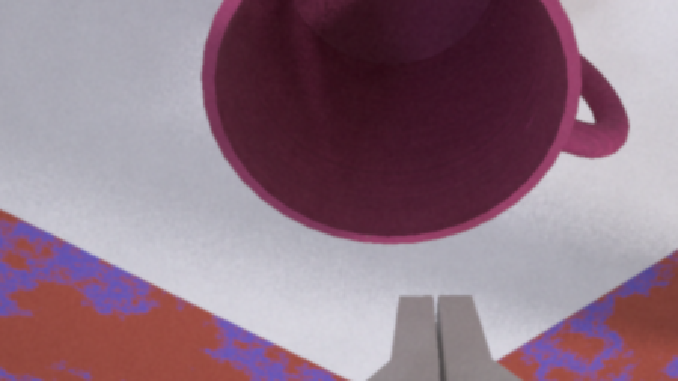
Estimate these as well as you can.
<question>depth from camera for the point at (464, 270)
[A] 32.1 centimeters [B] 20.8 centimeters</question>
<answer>A</answer>
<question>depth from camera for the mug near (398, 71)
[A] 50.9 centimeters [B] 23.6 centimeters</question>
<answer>B</answer>
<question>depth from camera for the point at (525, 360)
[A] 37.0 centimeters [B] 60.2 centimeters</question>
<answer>A</answer>
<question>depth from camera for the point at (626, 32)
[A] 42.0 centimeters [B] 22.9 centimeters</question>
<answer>B</answer>
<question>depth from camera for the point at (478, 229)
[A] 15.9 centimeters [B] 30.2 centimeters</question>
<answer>B</answer>
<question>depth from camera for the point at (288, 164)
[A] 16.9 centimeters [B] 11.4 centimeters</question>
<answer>A</answer>
